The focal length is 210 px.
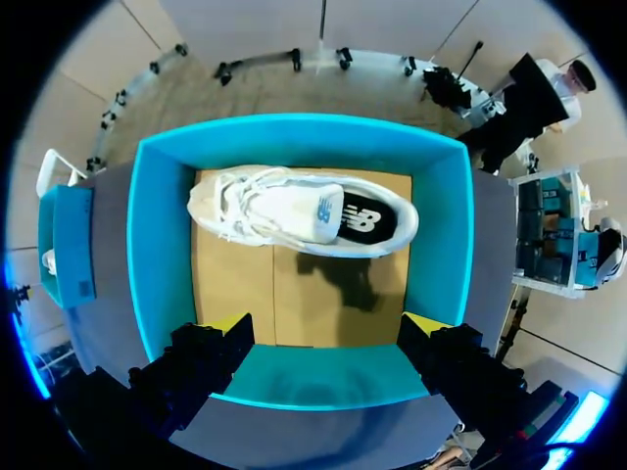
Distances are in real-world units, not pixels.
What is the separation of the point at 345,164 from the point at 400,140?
10.1 centimetres

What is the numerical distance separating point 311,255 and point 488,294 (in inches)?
15.16

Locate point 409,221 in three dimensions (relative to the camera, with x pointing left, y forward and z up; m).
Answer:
(-0.077, 0.184, 0.018)

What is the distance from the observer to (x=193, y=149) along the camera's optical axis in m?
0.197

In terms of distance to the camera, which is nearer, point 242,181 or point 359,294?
point 242,181

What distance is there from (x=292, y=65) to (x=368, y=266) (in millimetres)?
1467

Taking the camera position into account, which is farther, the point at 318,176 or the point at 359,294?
the point at 359,294

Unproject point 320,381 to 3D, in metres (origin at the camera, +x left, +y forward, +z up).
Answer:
(0.008, 0.219, -0.179)

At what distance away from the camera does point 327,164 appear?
278 mm

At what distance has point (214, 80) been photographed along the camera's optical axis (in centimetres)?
97.7

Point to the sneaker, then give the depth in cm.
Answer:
[299,214], 21.2 cm

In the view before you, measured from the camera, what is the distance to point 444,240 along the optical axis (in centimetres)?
22.0

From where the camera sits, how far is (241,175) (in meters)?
0.208

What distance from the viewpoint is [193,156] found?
0.716 feet

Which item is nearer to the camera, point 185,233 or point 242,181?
point 242,181

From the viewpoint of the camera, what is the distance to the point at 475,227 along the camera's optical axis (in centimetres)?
32.7

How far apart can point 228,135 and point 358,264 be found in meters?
0.243

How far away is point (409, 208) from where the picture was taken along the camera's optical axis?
185mm
